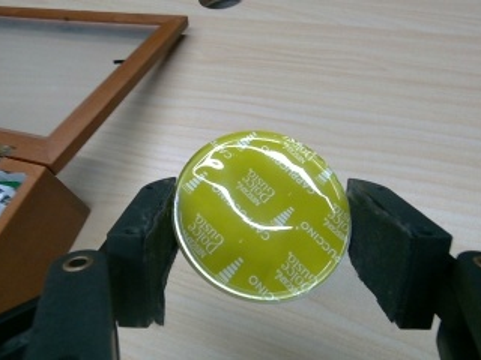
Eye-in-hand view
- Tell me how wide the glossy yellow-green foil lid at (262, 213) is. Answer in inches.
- about 1.8 inches
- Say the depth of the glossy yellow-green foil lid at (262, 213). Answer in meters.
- about 0.084 meters
